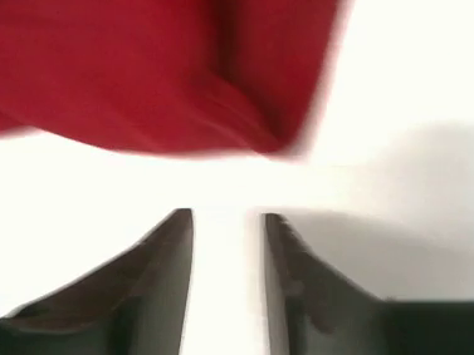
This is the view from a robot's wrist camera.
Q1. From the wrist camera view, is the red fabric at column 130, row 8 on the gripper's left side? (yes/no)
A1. Yes

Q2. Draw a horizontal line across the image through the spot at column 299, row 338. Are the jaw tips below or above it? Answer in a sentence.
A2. In the image, the jaw tips are above the spot at column 299, row 338.

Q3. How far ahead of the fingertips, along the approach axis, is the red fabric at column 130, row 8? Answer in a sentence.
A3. The gripper's remaining advance to be level with the red fabric at column 130, row 8 is 6.2 centimeters.

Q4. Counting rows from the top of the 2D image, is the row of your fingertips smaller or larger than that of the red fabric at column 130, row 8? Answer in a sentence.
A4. The row number is larger for the fingertips.

